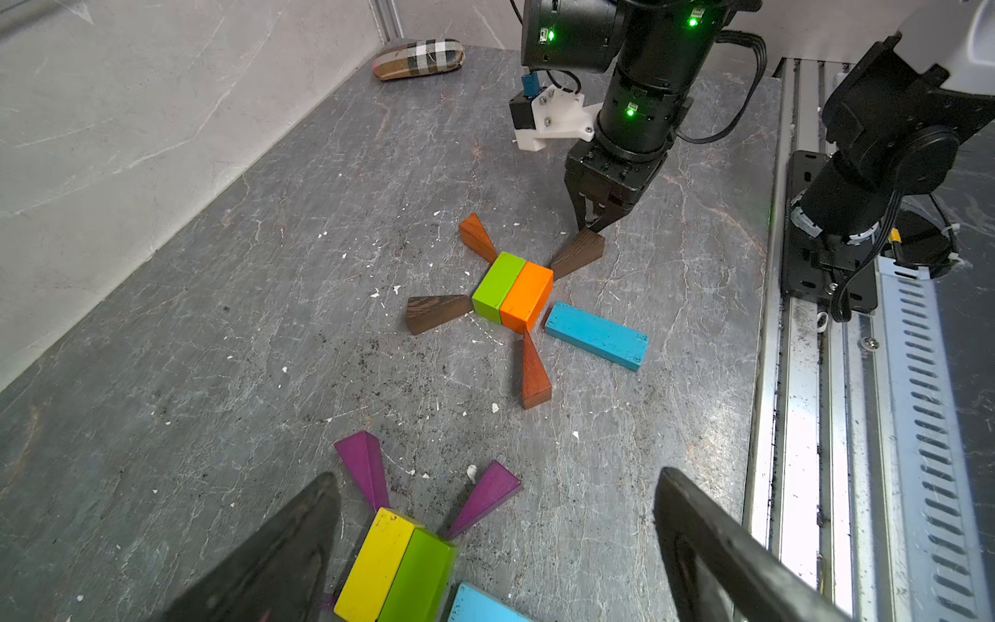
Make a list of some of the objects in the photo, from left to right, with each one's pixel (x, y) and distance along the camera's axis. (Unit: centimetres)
1. purple wedge block: [360, 452], 27.1 cm
2. yellow block: [369, 581], 22.9 cm
3. green block: [420, 583], 22.5 cm
4. plaid pencil case: [430, 56], 59.6 cm
5. green block: [487, 299], 33.2 cm
6. purple wedge block: [497, 484], 24.9 cm
7. orange block: [520, 310], 32.2 cm
8. blue rectangular block: [625, 347], 30.8 cm

